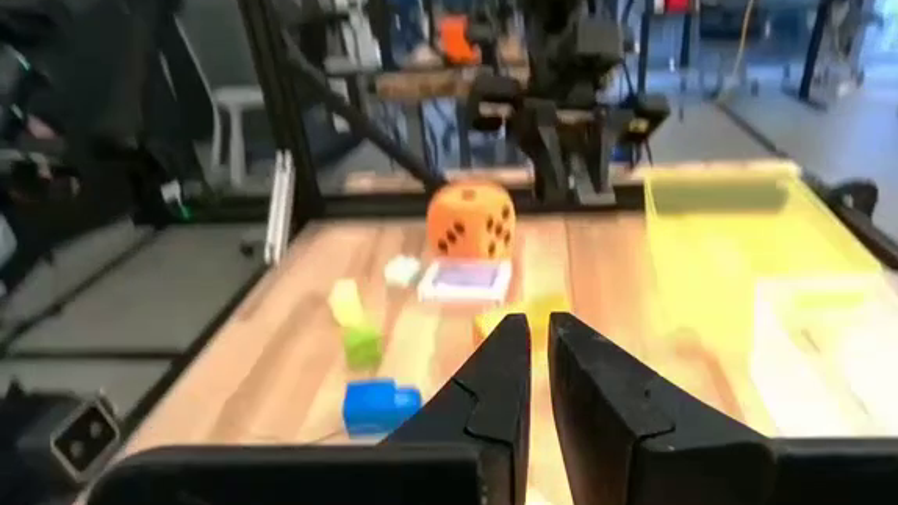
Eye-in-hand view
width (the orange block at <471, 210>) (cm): 10.7
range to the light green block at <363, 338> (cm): 46.7
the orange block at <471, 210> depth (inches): 23.0
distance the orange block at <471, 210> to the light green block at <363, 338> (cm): 19.7
